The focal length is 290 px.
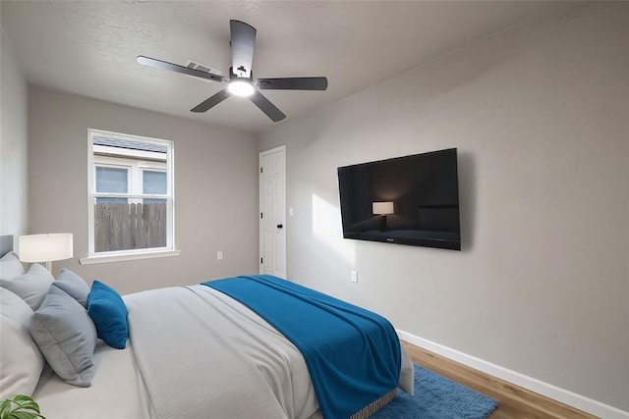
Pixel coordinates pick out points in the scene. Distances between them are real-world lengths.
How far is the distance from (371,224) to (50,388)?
2560 millimetres

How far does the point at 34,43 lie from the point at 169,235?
2.50 m

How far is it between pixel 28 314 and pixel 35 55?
2412 mm

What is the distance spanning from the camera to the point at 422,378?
7.20 ft

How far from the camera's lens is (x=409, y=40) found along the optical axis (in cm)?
227

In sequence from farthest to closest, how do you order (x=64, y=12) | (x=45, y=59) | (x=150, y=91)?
(x=150, y=91)
(x=45, y=59)
(x=64, y=12)

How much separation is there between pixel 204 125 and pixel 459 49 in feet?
11.3

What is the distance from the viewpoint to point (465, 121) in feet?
7.85

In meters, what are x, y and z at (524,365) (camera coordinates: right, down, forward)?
(1.54, 1.14, 2.10)

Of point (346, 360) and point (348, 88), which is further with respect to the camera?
point (348, 88)

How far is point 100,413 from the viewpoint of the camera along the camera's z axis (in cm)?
104

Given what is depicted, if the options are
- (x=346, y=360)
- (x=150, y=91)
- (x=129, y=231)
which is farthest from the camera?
(x=129, y=231)

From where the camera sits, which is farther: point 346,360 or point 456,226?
point 456,226

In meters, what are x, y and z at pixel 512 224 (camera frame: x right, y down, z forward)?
(1.49, 0.11, 2.15)

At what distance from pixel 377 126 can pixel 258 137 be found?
8.08ft

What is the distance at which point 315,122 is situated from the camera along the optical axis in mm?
3795

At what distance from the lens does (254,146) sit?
16.0ft

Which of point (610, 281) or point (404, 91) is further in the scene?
point (404, 91)

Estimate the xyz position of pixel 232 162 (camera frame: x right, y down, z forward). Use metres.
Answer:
(-1.32, -0.76, 4.61)

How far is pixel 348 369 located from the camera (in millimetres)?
1580

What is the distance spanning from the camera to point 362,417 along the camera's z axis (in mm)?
1709

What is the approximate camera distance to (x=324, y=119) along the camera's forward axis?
12.0 ft

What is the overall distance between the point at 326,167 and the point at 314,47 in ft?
5.01
